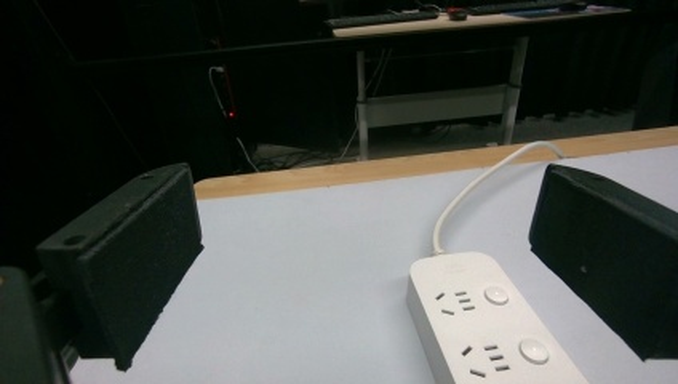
### If I'm looking through this camera, how far away is the point at [368, 151]?
About 2.11 m

### Ranking the point at [574, 55] and the point at [590, 356] by distance from the camera, which comes out farther?
The point at [574, 55]

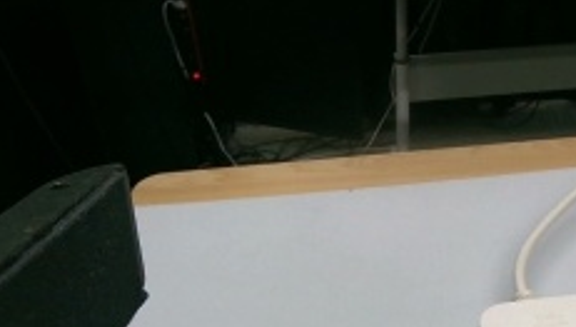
### If I'm looking through this camera, how far away is the point at [452, 133]?
About 2.10 m

### Ranking the point at [208, 88] and the point at [115, 33] by distance from the camera, which comes out farther?
The point at [208, 88]

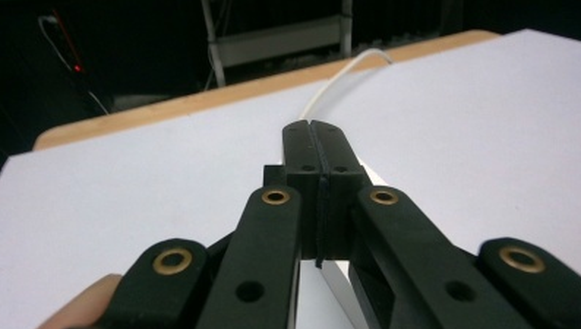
### If I'm looking through this camera, how far away is the point at [527, 174]?
About 0.28 m

### Ranking the point at [106, 73] and the point at [173, 116] by distance from the camera, which comes out farther?
The point at [106, 73]

